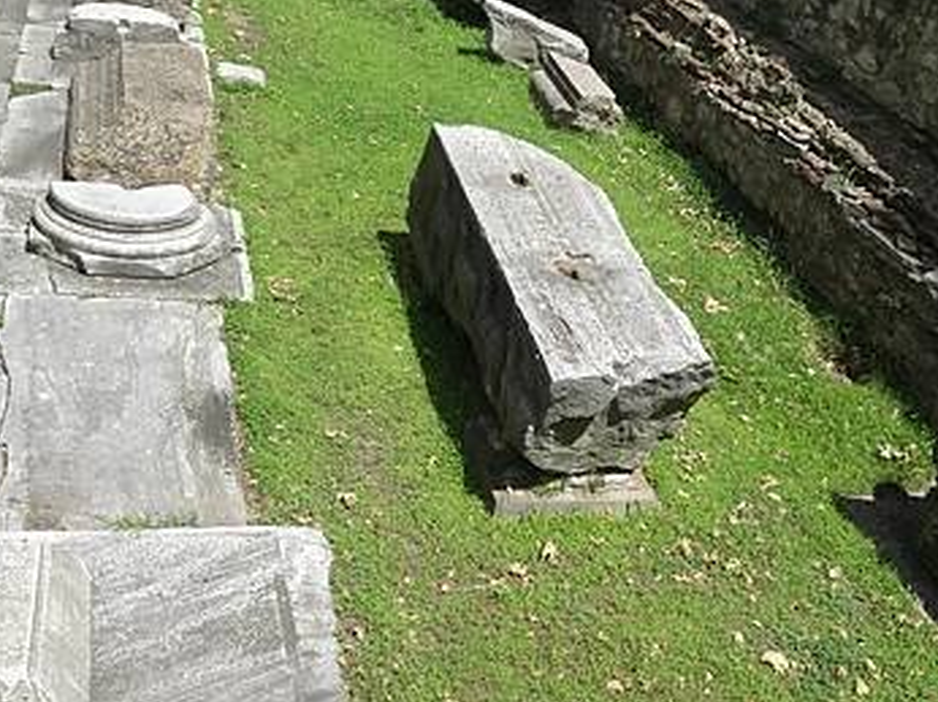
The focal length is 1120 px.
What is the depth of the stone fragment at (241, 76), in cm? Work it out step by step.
Edge pixels: (215, 72), (266, 76)
Actual size ≈ 38.9 cm
Size in the image = √((266 - 215)² + (76 - 72)²) = 51 px
Depth = focal length × actual size / size in the image = 1120 × 38.9 / 51 = 854.3 cm
